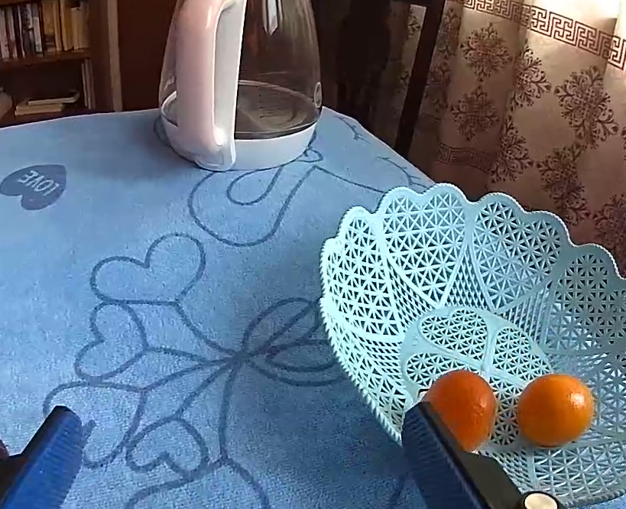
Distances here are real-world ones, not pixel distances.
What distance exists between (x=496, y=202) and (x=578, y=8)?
666 mm

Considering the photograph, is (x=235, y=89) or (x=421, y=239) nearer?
(x=421, y=239)

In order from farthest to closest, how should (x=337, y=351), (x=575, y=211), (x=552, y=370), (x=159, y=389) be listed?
1. (x=575, y=211)
2. (x=552, y=370)
3. (x=159, y=389)
4. (x=337, y=351)

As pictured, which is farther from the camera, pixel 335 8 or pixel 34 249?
pixel 335 8

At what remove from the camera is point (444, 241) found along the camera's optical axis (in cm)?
30.6

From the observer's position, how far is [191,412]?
208 mm

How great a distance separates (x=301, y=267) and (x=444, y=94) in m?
1.011

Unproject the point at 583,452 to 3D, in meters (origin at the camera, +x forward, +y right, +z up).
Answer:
(0.199, 0.144, -0.098)

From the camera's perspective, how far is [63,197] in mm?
336

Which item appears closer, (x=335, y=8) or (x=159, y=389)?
(x=159, y=389)

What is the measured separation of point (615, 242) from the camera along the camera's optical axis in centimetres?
72.5

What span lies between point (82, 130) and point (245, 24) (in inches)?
8.36

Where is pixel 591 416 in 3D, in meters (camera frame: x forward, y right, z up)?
(0.204, 0.149, -0.080)

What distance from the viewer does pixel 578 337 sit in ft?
0.876

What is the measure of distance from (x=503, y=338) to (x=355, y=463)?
0.133 m

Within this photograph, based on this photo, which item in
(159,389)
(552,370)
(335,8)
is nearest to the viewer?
(159,389)

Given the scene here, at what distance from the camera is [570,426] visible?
7.80 inches

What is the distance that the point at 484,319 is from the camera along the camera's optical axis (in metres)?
0.288

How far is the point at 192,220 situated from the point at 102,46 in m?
1.666

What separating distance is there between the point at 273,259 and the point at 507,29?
3.122 feet

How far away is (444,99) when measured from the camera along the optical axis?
1.153 m

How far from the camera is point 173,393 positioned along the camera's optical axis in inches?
8.41

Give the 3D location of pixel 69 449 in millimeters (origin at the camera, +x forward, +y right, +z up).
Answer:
(93, -56, -46)
